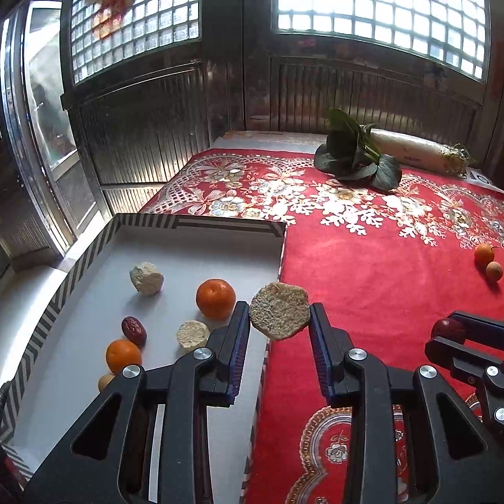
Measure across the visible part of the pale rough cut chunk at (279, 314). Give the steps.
Physical size: about 2.8 cm
Edges: (276, 282), (282, 339)
Apparent size = sqrt((282 - 276)^2 + (339 - 282)^2) = 57 px
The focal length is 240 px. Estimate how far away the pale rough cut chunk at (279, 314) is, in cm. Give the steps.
Distance = focal length * physical size / apparent size = 240 * 2.8 / 57 = 11.8 cm
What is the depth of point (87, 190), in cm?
156.2
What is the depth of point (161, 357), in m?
0.168
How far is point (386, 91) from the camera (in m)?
0.490
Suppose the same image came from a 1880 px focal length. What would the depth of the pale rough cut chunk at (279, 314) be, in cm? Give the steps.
Distance = focal length * physical size / apparent size = 1880 * 2.8 / 57 = 92.4 cm
